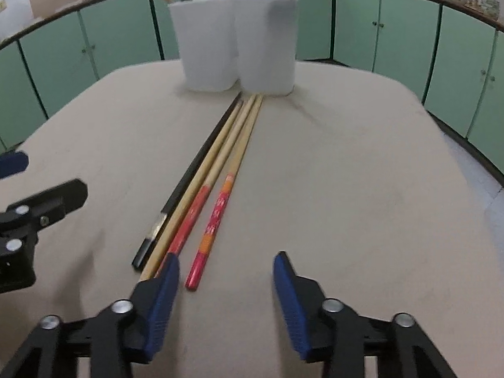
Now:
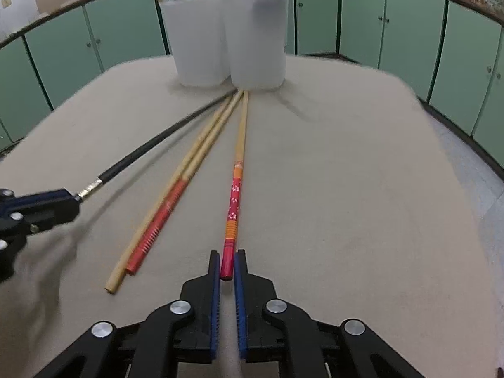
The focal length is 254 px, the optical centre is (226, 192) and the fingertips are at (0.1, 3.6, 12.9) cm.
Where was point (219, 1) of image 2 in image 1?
[230, 4]
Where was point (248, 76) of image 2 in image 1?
[258, 81]
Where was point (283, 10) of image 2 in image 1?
[295, 15]
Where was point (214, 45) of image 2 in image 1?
[224, 49]
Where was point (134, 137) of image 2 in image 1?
[144, 142]
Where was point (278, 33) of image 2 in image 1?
[290, 38]
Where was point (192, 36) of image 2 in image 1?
[202, 39]
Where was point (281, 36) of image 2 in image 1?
[292, 41]
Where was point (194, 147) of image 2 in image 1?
[211, 152]
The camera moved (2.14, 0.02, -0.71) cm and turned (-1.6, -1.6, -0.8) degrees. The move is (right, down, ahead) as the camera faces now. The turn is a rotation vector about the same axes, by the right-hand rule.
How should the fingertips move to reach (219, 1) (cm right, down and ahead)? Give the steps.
Match in image 1: (230, 4)
Lens distortion: too large to triangulate
Depth by eye ~ 21.5 cm
Right of the camera ~ -0.7 cm
Down from the camera ~ -20.3 cm
Offset = (right, down, depth) - fingertips = (-0.7, -20.3, 21.5) - (0.1, 3.6, 12.9) = (-0.8, -23.9, 8.6) cm
Between the fingers? no
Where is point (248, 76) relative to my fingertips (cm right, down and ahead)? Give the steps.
Match in image 1: (258, 81)
Lens distortion: too large to triangulate
Depth by eye ~ 27.9 cm
Right of the camera ~ 2.6 cm
Down from the camera ~ -13.8 cm
Offset = (right, down, depth) - fingertips = (2.6, -13.8, 27.9) - (0.1, 3.6, 12.9) = (2.5, -17.4, 15.0) cm
Between the fingers? no
